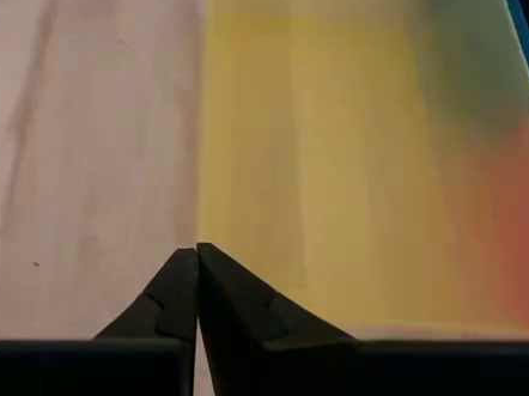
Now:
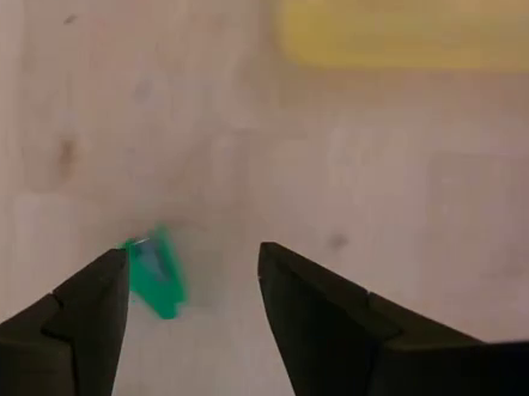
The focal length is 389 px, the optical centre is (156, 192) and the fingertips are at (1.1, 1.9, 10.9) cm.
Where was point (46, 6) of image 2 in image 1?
[17, 252]
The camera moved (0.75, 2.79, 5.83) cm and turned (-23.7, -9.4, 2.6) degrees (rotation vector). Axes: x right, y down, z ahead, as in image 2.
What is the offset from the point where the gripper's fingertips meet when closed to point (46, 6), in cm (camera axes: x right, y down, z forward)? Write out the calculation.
Same point in image 1: (17, 252)
Lens distortion: small
Without the rotation = (17, 252) rotated by (23.7, 9.4, -2.6) degrees = (83, 94)
Parallax in y = 94 - 6 = 88 px
Pixels from centre = 94 - 192 = -98 px
Depth = (focal length * move down - pixels from centre * move ahead) / parallax = (389 * 2.79 - (-98) * 5.83) / 88 = (1085.31 - (-571.34)) / 88 = 1656.65 / 88 = 18.8 cm
Right of the camera = (x - centre x) * depth / focal length = (46 - 156) * 18.8 / 389 = -5.3 cm
Down from the camera = (y - centre y) * depth / focal length = (6 - 192) * 18.8 / 389 = -9.0 cm
From the fingertips = (right, down, depth) - fingertips = (-5.3, -9.0, 18.8) - (1.1, 1.9, 10.9) = (-6.4, -10.9, 7.9) cm
Would the fingertips close on that exact spot? no
